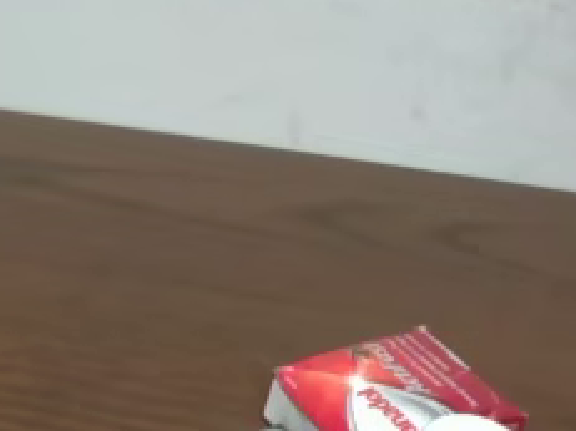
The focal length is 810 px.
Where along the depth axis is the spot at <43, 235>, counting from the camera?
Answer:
That's 19in.
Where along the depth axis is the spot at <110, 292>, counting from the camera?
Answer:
That's 17in.
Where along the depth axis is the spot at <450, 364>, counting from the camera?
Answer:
That's 13in.
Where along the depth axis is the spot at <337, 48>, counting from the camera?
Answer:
That's 23in.
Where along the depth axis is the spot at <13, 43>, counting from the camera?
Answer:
That's 24in.
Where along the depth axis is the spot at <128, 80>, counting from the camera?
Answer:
That's 24in.
